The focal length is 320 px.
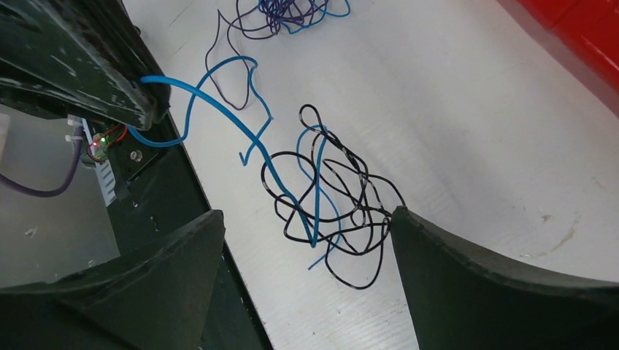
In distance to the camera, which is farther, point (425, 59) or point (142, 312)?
point (425, 59)

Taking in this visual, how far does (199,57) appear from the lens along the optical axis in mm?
355

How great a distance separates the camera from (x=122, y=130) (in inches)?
14.88

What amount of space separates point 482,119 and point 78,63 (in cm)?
23.8

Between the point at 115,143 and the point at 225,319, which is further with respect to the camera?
the point at 115,143

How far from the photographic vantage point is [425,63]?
0.25 meters

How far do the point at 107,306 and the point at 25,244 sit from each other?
529 millimetres

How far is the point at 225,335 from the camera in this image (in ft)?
0.96

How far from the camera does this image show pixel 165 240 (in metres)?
0.10

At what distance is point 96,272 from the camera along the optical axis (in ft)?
0.25

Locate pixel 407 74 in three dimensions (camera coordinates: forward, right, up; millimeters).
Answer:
(255, 82, 82)

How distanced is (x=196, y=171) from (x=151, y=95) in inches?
9.76

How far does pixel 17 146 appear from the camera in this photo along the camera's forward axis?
19.19 inches

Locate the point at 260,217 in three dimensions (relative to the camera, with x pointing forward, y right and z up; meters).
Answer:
(0.294, -0.044, -0.040)

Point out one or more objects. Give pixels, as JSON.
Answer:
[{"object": "blue cable", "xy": [169, 80]}]

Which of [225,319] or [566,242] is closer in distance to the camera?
[566,242]

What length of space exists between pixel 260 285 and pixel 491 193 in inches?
8.02

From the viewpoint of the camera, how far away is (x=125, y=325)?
70 mm
